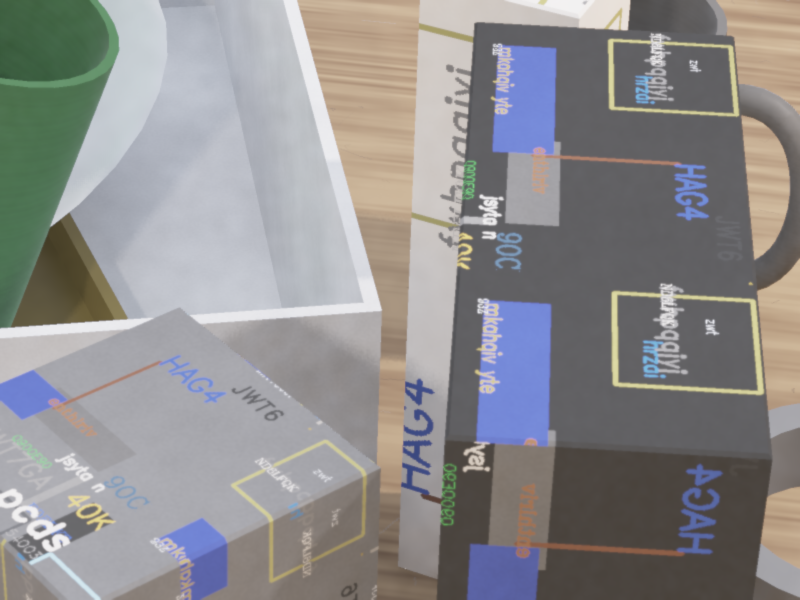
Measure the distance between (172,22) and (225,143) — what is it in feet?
0.30

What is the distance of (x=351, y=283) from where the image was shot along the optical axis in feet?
2.34

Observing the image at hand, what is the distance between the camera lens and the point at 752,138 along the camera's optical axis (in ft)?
3.26

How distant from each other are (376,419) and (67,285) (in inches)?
8.41

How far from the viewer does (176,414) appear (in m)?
0.52

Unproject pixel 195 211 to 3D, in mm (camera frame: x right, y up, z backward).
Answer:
(-72, 31, -936)

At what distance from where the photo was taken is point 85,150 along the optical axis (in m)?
0.88

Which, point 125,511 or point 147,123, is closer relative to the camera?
point 125,511

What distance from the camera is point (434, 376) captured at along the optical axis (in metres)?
0.74

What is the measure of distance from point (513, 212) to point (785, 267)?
31.0 centimetres

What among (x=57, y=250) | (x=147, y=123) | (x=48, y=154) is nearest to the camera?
(x=48, y=154)

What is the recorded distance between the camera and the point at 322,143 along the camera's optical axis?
0.76 m

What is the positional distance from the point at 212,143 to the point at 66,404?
459 mm

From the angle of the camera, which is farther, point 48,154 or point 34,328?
point 48,154

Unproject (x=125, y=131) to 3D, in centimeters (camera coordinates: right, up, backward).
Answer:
(-8.9, 5.5, -86.4)

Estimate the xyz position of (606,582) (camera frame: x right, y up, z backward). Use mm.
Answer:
(40, -55, -518)

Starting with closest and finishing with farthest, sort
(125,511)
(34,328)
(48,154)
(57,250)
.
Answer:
(125,511) → (34,328) → (48,154) → (57,250)

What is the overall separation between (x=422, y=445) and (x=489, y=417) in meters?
0.26

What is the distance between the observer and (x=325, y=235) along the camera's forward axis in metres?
0.76

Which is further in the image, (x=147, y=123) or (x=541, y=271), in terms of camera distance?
(x=147, y=123)

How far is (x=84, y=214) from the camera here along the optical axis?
933 millimetres

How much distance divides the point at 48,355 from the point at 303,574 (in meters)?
0.19

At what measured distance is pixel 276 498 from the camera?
50.0 centimetres
